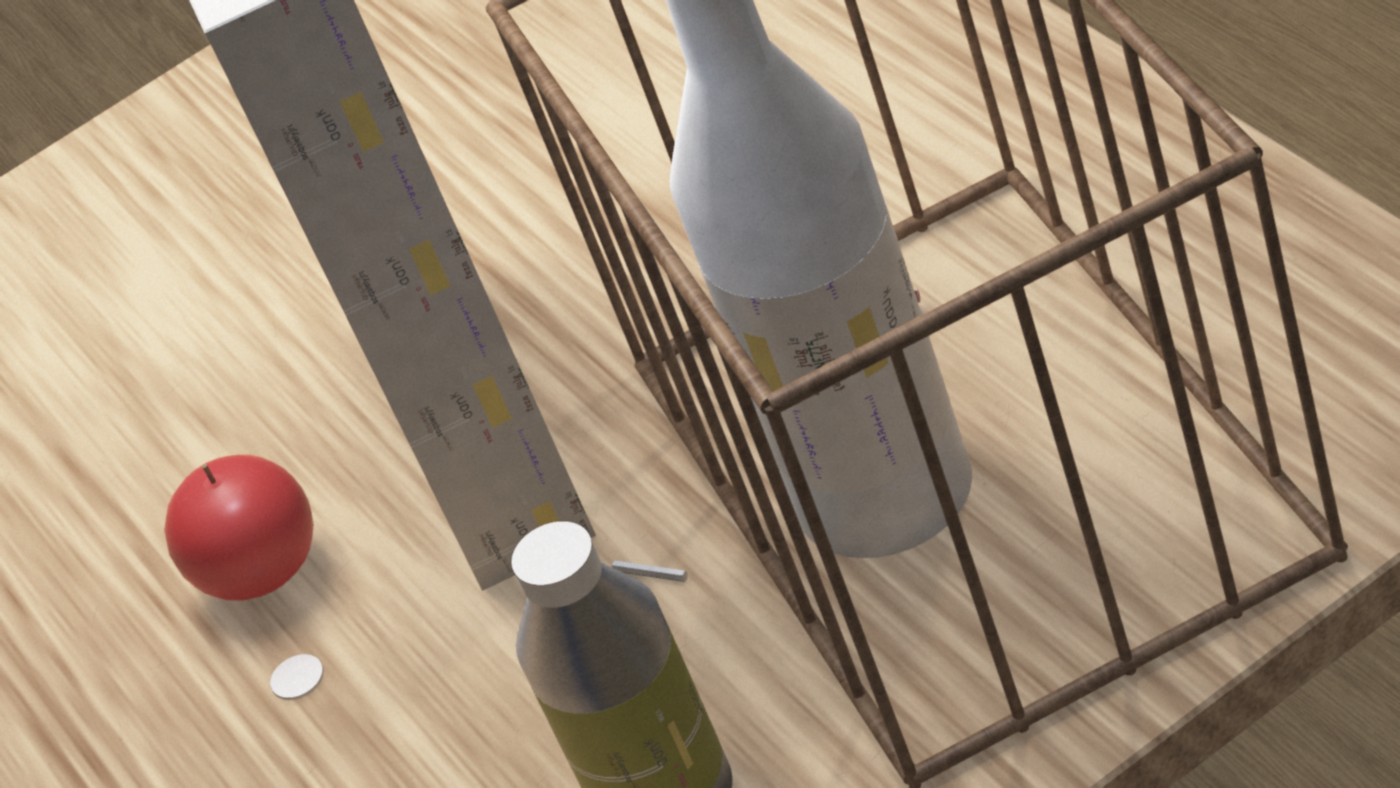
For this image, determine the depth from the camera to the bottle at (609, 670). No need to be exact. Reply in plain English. The camera's distance to the bottle at (609, 670) comes out to 117 cm.
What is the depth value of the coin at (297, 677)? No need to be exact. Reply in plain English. The image puts the coin at (297, 677) at a depth of 136 cm.
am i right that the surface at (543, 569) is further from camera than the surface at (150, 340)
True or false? false
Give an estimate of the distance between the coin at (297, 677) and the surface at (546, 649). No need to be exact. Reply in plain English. A string stretched from the coin at (297, 677) to the surface at (546, 649) would measure 22 cm.
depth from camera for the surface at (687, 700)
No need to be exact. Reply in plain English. In camera coordinates, the surface at (687, 700) has a depth of 121 cm.
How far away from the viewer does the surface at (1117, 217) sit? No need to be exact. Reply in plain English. From where the picture was taken, the surface at (1117, 217) is about 109 cm away.
